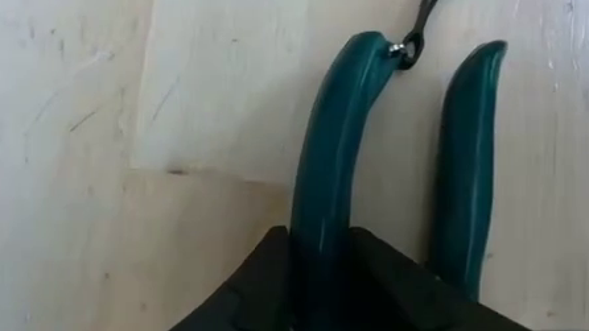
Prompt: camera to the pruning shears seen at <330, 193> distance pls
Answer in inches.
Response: roughly 3.7 in

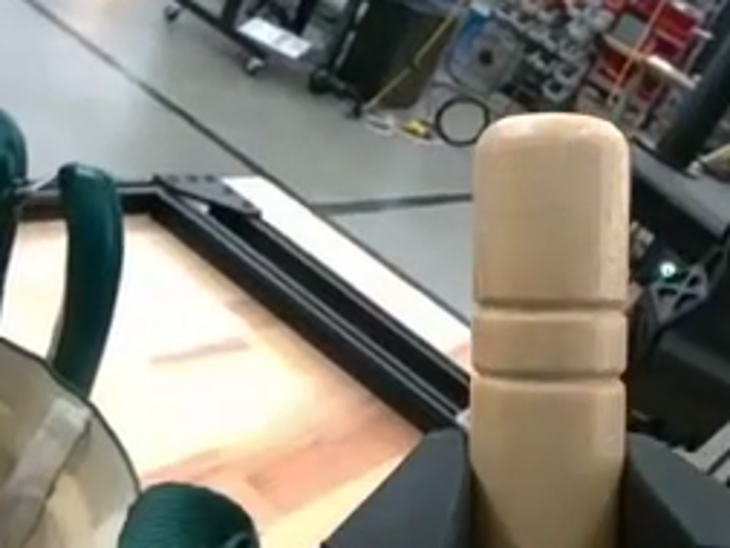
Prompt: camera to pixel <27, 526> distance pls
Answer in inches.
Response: roughly 10.4 in

